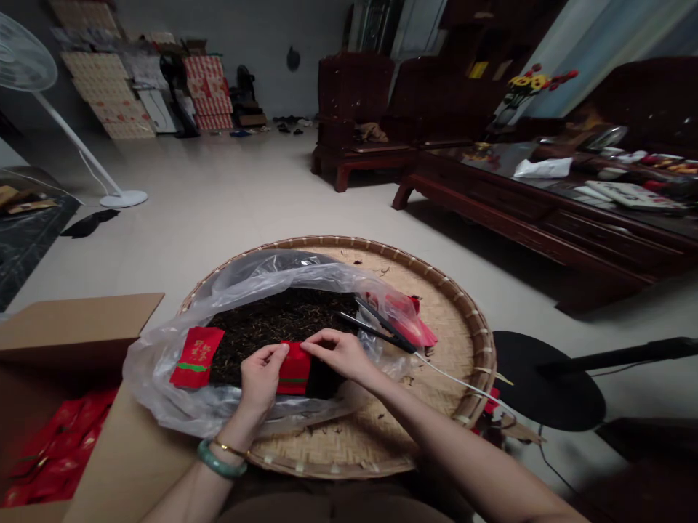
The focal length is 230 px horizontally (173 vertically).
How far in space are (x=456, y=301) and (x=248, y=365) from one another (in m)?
0.52

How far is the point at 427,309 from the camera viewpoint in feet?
2.10

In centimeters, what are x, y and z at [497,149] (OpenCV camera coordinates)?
(152.2, -156.3, 278.1)

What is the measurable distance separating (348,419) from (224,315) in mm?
339

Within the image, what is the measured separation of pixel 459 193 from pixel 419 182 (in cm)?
33.4

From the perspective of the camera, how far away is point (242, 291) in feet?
1.24

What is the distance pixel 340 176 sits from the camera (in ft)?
6.25

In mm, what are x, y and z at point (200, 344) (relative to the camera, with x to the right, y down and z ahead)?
(-268, 202, 365)

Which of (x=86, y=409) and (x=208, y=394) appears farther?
(x=86, y=409)

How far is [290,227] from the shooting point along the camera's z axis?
156.5cm

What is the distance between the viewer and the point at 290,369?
34.7cm

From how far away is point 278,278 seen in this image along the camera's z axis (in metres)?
0.42

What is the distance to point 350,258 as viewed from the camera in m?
0.75

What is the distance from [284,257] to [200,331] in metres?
0.27

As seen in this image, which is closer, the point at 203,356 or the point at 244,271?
the point at 203,356

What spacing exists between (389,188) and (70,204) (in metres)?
2.56

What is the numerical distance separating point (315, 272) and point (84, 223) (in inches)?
74.09

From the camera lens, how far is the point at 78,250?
100.4 centimetres

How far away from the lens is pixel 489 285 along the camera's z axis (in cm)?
138.2

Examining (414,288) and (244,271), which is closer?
(244,271)

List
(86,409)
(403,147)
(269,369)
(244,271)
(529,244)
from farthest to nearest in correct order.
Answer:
(403,147) → (529,244) → (86,409) → (244,271) → (269,369)

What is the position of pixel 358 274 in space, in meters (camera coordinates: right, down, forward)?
(0.016, 0.034, 0.473)

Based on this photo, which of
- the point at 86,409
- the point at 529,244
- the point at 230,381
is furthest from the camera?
the point at 529,244
